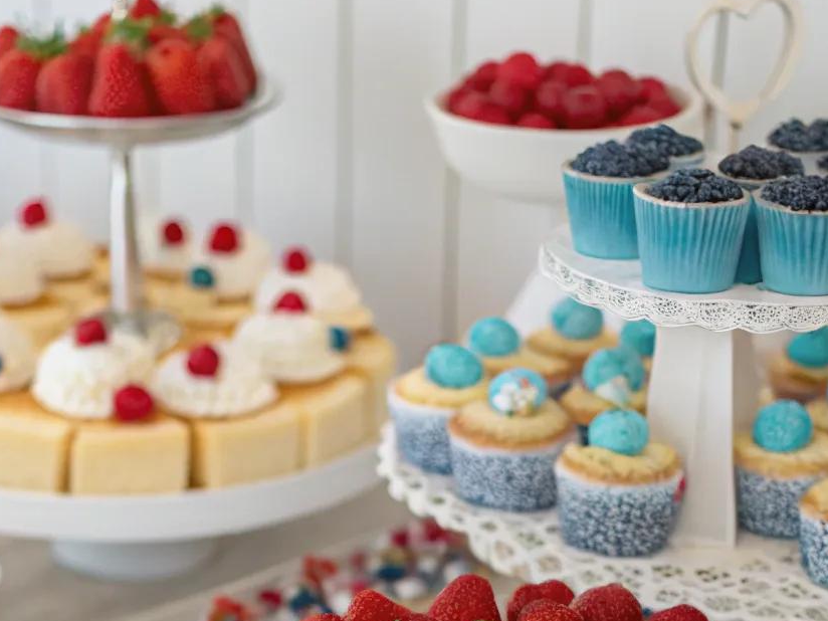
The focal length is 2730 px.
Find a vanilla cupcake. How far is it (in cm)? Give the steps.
Position in the image: (619, 488)
Endpoints: (615, 555), (622, 411)
Size in pixels = √((622 - 615)² + (555 - 411)²) = 144 px
Real size ≈ 7.2 cm
Depth = focal length · real size / size in pixels = 2730 · 7.2 / 144 = 136.5 cm
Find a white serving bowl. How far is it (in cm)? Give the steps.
Position in the image: (530, 149)
Endpoints: (443, 158), (699, 131)
Size in pixels = √((699 - 443)² + (158 - 131)²) = 257 px
Real size ≈ 15.0 cm
Depth = focal length · real size / size in pixels = 2730 · 15.0 / 257 = 159.3 cm
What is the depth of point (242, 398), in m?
1.70
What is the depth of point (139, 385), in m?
1.70
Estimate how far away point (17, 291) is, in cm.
187.8
